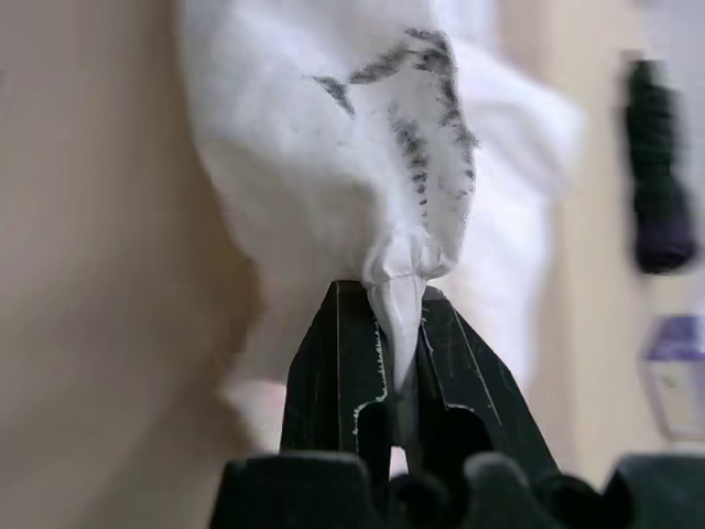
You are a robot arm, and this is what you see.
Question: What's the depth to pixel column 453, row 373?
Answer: approx. 6.4 centimetres

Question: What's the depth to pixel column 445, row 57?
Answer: approx. 8.4 centimetres

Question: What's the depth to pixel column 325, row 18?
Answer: approx. 8.3 centimetres

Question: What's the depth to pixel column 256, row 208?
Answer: approx. 8.5 centimetres

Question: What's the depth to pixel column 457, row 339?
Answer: approx. 6.8 centimetres

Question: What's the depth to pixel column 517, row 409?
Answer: approx. 6.1 centimetres

